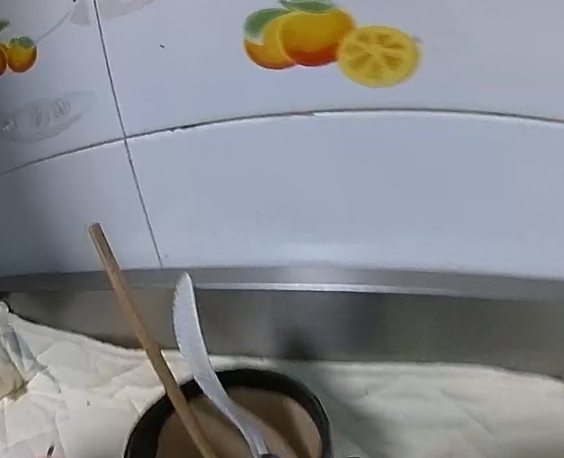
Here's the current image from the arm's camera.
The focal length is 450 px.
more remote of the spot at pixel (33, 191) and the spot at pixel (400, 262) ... the spot at pixel (33, 191)
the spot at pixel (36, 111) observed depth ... 0.312 meters
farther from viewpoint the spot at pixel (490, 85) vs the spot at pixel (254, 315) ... the spot at pixel (254, 315)
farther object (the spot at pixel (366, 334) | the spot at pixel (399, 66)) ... the spot at pixel (366, 334)
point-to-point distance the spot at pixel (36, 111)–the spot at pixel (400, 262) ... 0.300 meters
